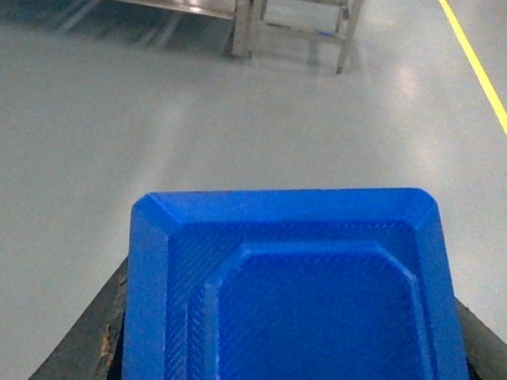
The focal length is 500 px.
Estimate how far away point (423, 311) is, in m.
0.069
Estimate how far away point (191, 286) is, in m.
0.066
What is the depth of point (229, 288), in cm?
6.5
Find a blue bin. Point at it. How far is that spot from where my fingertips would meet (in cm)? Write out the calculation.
Where the fingertips would meet: pixel (274, 269), depth ~ 10.0 cm
Blue bin: pixel (292, 314), depth ~ 6.5 cm
Forward = object depth - fingertip depth = 6.5 - 10.0 = -3.5 cm
Right of the fingertips ~ -0.1 cm
Down from the fingertips ~ -0.2 cm
Distance = sqrt(forward**2 + right**2 + down**2) = sqrt((-3.5)**2 + (-0.1)**2 + (-0.2)**2) = 3.5 cm
